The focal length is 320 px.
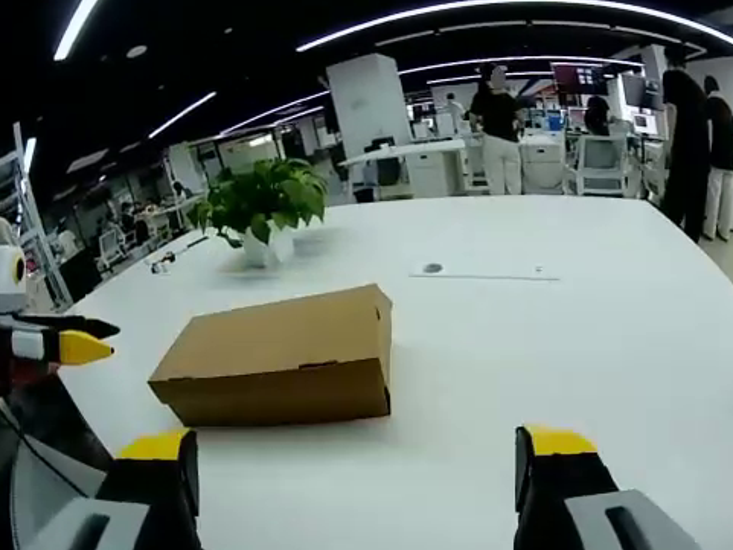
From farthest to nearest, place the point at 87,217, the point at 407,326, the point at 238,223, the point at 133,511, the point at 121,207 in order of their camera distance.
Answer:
the point at 121,207 > the point at 87,217 > the point at 238,223 > the point at 407,326 > the point at 133,511

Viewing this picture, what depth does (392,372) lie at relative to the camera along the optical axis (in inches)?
15.75

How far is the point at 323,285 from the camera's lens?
26.52 inches

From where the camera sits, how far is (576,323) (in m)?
0.392

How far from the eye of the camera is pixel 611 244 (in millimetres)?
571

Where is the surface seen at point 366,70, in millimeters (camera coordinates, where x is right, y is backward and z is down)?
(32, -4952, -3695)

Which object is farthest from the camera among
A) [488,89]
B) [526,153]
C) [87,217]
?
[87,217]

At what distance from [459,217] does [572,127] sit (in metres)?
2.660

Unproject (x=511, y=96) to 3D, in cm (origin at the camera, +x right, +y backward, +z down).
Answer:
(118.3, -213.4, -146.5)

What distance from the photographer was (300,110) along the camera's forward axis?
5.552m

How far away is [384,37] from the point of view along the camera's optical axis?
4.182 metres

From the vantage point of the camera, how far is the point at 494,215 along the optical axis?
86.0 cm

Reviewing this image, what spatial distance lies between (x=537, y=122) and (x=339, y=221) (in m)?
5.054

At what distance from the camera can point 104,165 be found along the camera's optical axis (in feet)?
14.221

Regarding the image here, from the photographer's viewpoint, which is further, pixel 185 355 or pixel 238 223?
pixel 238 223

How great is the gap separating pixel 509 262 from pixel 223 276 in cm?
76.5

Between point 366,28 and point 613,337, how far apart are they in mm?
4753

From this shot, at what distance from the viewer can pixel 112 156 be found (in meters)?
4.413

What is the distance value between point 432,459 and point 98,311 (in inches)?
50.58

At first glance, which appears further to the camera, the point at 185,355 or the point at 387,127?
the point at 387,127

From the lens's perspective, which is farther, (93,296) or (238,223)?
(93,296)

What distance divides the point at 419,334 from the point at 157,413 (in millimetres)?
430

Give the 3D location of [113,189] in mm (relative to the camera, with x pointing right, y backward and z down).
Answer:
(-4787, -4567, -1725)
